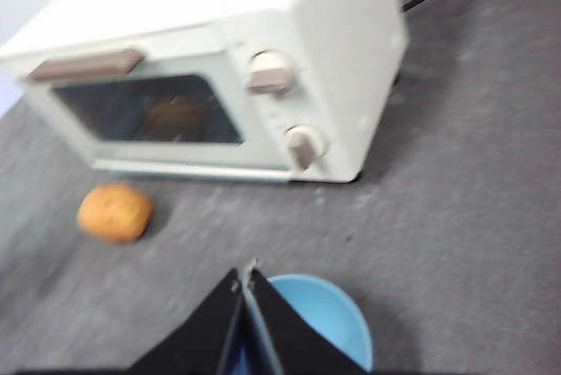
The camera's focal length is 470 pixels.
1. Which way should the gripper move sideways to back away from the orange-brown oval potato, right or left, from the camera's view? Answer in JSON.
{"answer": "right"}
2. Which way should the gripper move sideways to back away from the orange-brown oval potato, left or right, from the camera's view? Answer in JSON.
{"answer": "right"}
